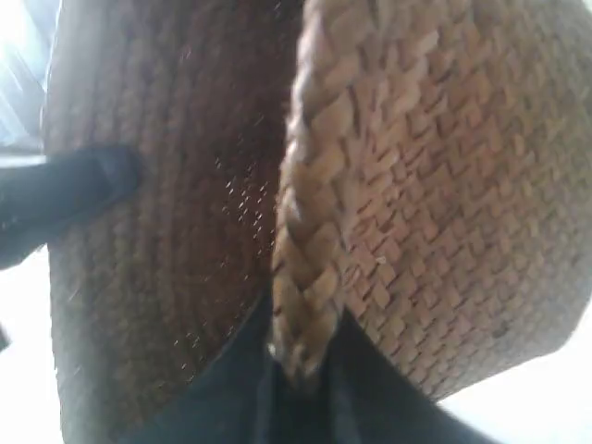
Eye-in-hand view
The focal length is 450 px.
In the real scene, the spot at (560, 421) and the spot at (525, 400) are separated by 3.3 cm, point to point.
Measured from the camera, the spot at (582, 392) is 44.0 cm away.
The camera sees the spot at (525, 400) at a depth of 44.8 cm.
